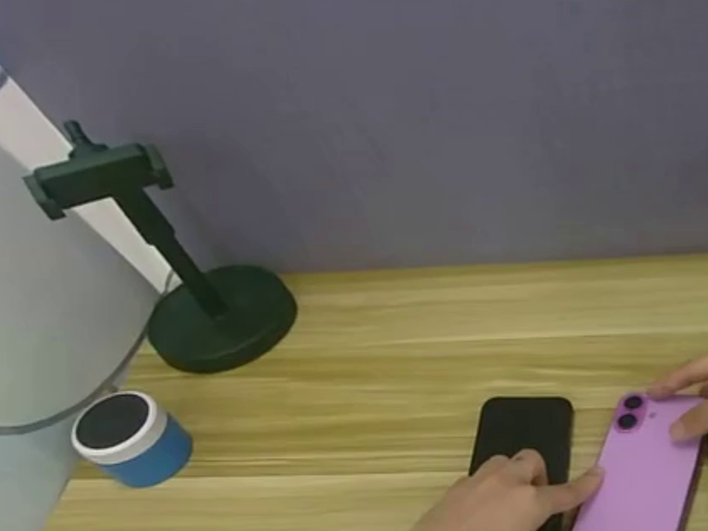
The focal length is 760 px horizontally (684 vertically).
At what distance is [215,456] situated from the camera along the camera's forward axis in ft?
2.050

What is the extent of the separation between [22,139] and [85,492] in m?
0.287

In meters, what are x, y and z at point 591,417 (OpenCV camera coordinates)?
(0.172, 0.123, 0.534)

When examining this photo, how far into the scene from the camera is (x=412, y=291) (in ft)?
2.259

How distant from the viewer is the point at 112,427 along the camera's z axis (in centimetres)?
59.4

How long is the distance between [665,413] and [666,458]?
0.141 ft

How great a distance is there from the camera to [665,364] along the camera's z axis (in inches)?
21.46

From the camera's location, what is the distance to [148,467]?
2.011ft

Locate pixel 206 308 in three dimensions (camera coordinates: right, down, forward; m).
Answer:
(-0.123, 0.045, 0.723)

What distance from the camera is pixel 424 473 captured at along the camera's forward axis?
541 mm

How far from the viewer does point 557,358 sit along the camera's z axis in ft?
1.927

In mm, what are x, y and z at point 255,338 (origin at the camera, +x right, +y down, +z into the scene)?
(-82, 73, 707)

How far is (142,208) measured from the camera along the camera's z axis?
0.646m

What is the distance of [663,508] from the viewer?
44.3 cm

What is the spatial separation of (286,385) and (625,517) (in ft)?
1.037
